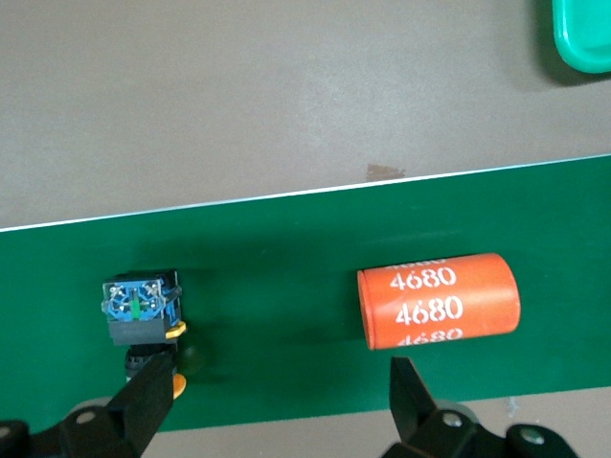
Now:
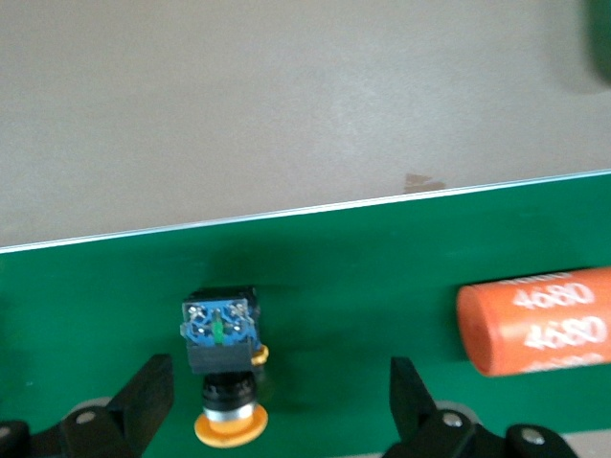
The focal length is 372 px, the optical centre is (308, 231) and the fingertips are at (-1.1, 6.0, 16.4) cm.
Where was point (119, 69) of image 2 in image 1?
[103, 65]
